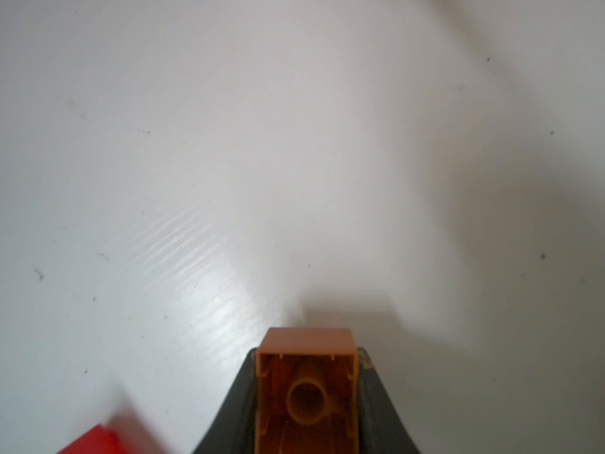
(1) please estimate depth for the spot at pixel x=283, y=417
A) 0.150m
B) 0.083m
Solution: B)
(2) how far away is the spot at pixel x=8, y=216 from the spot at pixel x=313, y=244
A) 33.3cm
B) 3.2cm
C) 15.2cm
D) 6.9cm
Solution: C)
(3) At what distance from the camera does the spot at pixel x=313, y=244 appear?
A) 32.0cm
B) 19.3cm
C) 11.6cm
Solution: C)
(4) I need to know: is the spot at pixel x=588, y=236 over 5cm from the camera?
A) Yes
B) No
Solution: A)
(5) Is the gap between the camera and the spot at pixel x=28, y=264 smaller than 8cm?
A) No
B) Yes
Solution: A)
